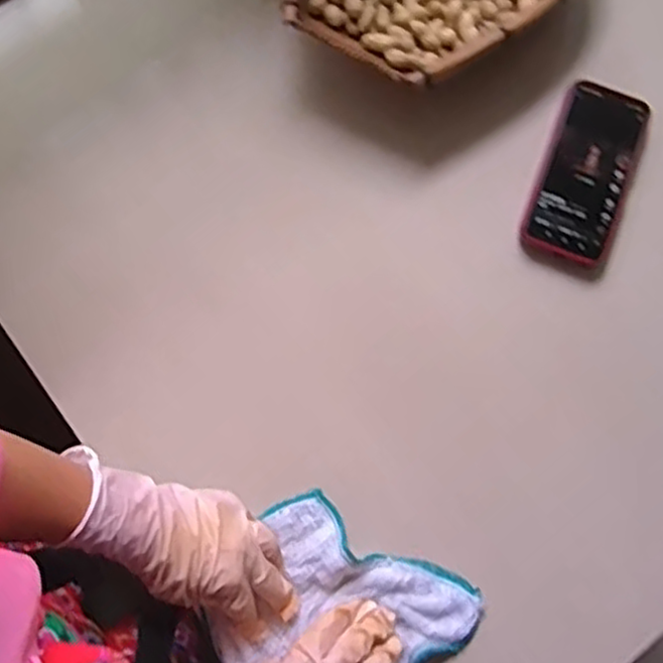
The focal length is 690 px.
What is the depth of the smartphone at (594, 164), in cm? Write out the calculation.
Opposite edges: (617, 91), (558, 258)
Physical size across the view ≈ 16.0 cm
Size in pixels = √((617 − 558)² + (258 − 91)²) = 177 px
Distance from the camera = focal length × physical size ÷ size in pixels = 690 × 16.0 ÷ 177 = 62.4 cm
